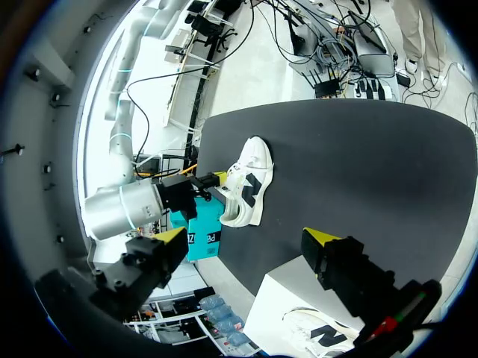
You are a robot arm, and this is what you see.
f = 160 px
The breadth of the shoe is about 12.3 centimeters.
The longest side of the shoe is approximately 28.5 centimeters.
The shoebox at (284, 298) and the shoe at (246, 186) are 31.4 centimeters apart.
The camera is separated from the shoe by 45.3 centimeters.
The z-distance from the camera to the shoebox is 22.3 centimeters.
